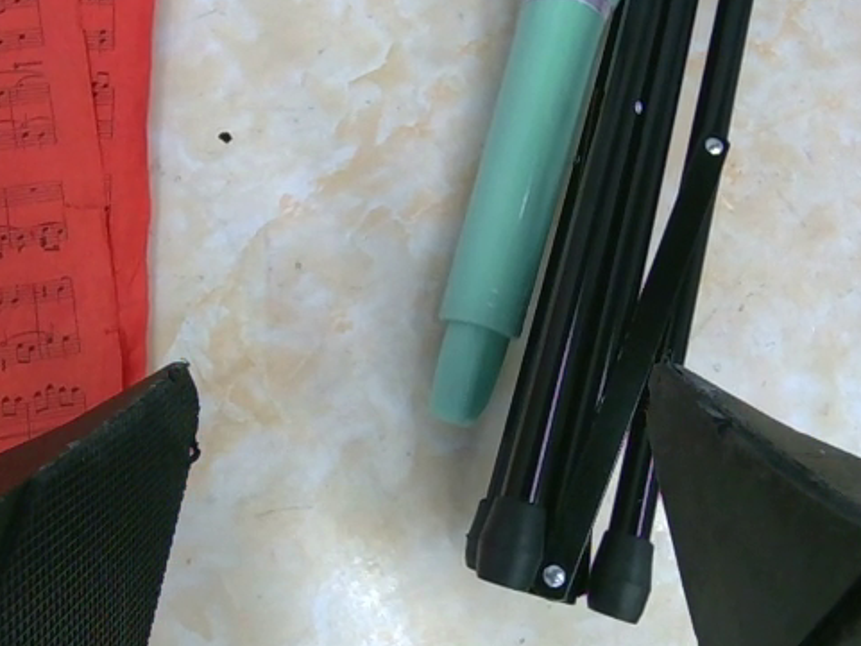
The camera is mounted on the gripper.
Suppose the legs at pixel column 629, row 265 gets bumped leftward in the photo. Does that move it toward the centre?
yes
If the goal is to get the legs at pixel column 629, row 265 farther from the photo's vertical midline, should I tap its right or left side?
left
